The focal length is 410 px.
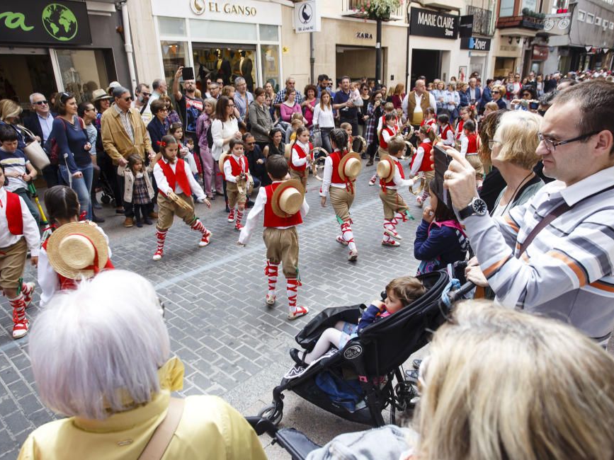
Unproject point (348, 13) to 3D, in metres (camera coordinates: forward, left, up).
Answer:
(15.60, -1.54, 8.15)

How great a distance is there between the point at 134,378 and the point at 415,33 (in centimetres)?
2113

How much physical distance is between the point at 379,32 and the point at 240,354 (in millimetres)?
15116

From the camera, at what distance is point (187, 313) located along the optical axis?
181 inches

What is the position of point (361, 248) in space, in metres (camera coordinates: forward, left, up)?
(6.37, -0.83, -0.28)

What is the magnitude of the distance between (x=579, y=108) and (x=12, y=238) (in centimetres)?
476

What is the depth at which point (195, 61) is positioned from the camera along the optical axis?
38.8 ft

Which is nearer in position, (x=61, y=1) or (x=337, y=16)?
(x=61, y=1)

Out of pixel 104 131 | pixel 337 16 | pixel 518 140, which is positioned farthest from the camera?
pixel 337 16

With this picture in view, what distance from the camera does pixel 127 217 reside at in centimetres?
742

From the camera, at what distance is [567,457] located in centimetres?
72

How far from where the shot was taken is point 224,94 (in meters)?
9.67

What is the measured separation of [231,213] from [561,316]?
6.26 metres

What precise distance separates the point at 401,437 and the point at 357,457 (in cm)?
18

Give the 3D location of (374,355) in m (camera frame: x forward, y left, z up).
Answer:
(2.64, -0.43, -0.80)

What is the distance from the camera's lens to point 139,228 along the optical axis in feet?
24.2

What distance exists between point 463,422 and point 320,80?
1259cm

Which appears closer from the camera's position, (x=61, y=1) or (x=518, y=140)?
(x=518, y=140)

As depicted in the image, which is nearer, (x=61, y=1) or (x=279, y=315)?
(x=279, y=315)

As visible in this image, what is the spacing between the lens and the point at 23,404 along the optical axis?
3.29 meters

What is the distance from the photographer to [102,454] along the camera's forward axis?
1.21 metres

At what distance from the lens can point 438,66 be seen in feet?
73.9

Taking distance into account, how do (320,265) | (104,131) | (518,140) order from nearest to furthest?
(518,140) → (320,265) → (104,131)
